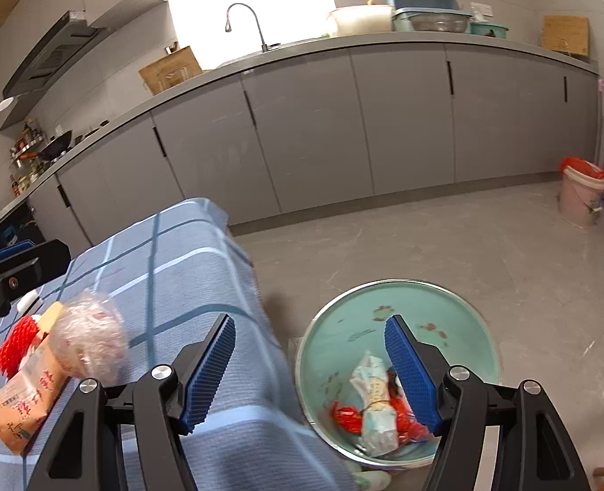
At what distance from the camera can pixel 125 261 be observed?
0.34 m

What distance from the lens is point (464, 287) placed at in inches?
29.22

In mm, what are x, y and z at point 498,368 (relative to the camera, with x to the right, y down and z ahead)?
(192, 120, 196)

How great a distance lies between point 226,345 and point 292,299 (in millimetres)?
812

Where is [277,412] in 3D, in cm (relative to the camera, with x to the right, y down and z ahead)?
(-1.7, 10.8, 15.2)

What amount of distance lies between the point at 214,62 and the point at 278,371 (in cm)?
166.5

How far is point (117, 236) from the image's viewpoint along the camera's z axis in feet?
1.39

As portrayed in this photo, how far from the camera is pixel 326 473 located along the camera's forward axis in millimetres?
124

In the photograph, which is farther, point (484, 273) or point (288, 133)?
point (288, 133)

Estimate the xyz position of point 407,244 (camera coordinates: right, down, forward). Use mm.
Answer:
(398, -4, 983)

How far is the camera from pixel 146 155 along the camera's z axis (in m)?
1.05

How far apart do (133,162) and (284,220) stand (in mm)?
792

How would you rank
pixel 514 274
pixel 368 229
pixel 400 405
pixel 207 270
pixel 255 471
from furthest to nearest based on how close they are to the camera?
1. pixel 368 229
2. pixel 514 274
3. pixel 400 405
4. pixel 207 270
5. pixel 255 471

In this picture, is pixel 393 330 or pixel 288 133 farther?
pixel 288 133

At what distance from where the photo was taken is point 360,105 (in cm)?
94.7

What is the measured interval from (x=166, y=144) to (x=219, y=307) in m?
1.08

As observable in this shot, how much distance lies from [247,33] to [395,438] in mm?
1727

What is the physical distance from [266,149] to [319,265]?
51.2 centimetres

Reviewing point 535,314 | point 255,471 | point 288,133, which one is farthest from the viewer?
point 288,133

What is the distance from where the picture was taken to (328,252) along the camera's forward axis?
106.4 centimetres

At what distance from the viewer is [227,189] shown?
45.84 inches

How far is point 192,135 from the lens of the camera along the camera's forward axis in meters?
1.02
